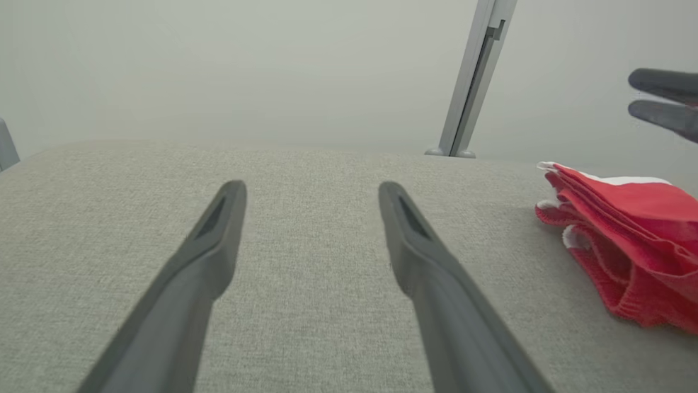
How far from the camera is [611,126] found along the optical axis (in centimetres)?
74.5

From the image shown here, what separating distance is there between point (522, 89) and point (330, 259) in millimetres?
620

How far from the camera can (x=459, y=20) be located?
613 mm

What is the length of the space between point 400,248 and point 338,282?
0.170 m

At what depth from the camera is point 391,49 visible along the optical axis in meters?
0.638

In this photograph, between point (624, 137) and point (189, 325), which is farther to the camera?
point (624, 137)

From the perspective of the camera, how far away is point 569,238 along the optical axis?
28.9cm

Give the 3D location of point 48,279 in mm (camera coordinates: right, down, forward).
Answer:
(-205, 58, 222)

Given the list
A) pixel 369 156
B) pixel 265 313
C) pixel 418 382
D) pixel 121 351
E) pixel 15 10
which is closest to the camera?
pixel 121 351

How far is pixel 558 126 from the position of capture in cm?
74.3

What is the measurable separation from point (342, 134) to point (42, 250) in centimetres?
56.7

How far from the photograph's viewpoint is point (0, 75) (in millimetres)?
641

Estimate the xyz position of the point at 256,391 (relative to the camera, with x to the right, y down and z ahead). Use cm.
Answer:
(-4.8, 10.1, 18.4)

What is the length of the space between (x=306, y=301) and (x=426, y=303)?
6.65 inches

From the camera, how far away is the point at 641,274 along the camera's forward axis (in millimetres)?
226

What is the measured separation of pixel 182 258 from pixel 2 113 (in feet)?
3.243

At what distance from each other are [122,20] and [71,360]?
651 mm

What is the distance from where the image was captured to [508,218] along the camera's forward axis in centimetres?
33.2

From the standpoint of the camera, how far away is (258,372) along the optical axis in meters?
0.192

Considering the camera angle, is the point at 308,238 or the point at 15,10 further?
the point at 15,10

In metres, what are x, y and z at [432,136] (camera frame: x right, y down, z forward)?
(0.177, -0.130, 0.743)

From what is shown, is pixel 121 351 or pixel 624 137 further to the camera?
pixel 624 137

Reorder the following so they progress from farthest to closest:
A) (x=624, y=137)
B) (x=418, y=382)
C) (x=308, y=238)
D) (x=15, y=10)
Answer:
(x=624, y=137), (x=15, y=10), (x=308, y=238), (x=418, y=382)
